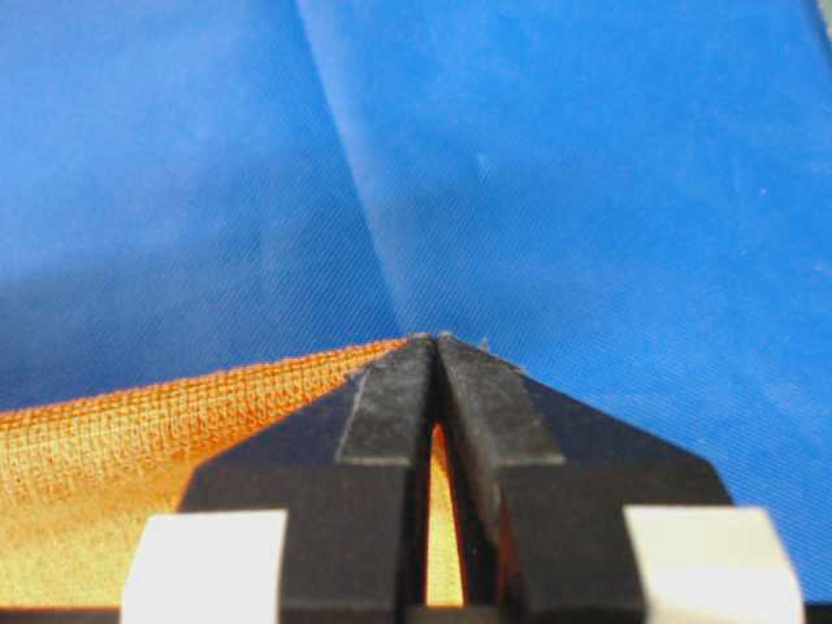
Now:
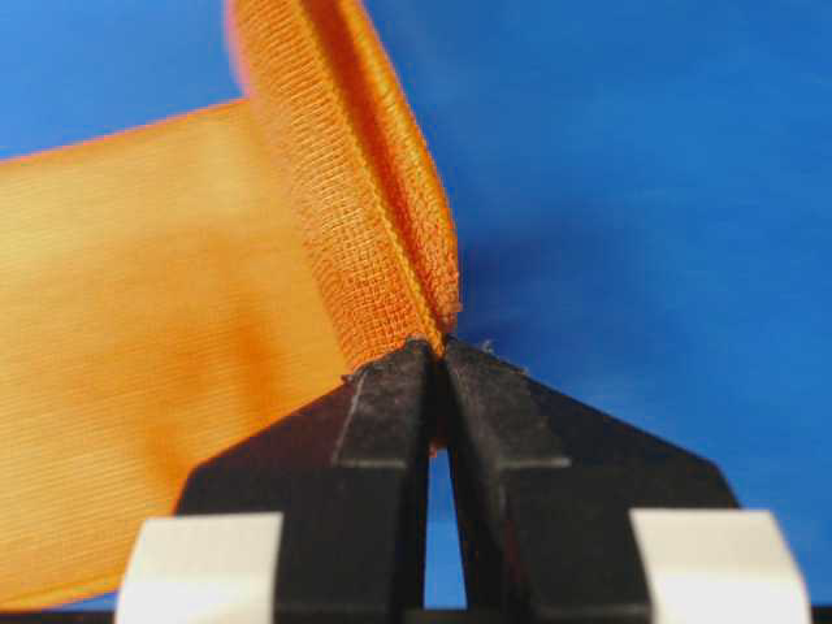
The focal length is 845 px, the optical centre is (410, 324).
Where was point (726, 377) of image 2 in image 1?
out of view
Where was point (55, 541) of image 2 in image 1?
out of view
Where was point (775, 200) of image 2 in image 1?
[791, 456]
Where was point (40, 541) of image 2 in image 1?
out of view
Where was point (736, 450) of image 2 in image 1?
out of view
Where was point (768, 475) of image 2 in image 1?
out of view
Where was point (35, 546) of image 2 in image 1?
out of view
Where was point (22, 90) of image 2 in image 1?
out of view
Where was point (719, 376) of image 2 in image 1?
out of view
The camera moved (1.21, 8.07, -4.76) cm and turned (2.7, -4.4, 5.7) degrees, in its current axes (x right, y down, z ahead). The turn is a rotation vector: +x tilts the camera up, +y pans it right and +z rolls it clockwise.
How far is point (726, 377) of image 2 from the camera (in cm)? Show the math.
Match in image 1: out of view, so can't triangulate
Depth ≈ 26.9 cm
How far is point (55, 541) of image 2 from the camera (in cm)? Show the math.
Match in image 1: out of view, so can't triangulate
Depth ≈ 22.2 cm
